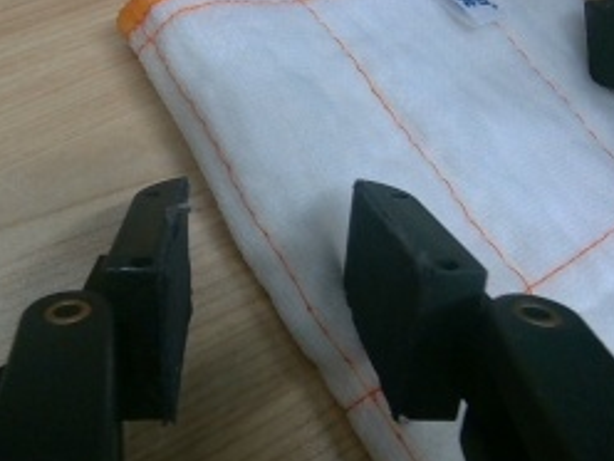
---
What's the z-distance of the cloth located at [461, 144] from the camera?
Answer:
About 13.3 centimeters from the camera.
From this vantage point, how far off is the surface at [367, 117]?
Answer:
The surface at [367, 117] sits about 12.7 centimeters away.
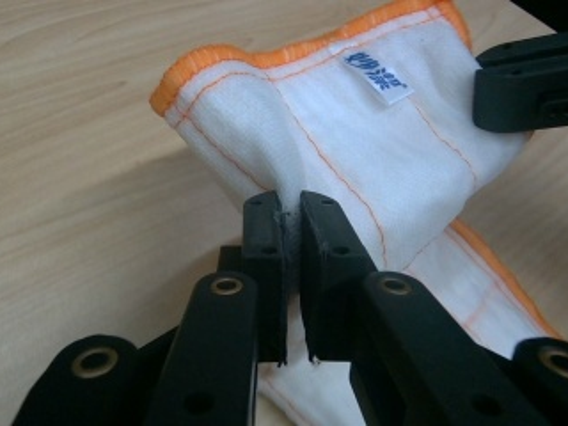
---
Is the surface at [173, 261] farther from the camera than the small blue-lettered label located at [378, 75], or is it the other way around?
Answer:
the surface at [173, 261]
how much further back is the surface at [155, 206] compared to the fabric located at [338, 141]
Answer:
By about 6.5 centimeters.
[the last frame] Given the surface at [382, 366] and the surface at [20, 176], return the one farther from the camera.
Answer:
The surface at [20, 176], it's more distant.
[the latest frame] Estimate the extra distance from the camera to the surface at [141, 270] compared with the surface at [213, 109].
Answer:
About 7.3 centimeters further away.
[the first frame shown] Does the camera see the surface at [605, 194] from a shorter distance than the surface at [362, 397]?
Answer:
No.
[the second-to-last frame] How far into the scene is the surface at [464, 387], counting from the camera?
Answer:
It's roughly 7.7 centimeters from the lens.
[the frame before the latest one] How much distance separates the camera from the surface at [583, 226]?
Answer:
Somewhere near 13.4 centimeters.
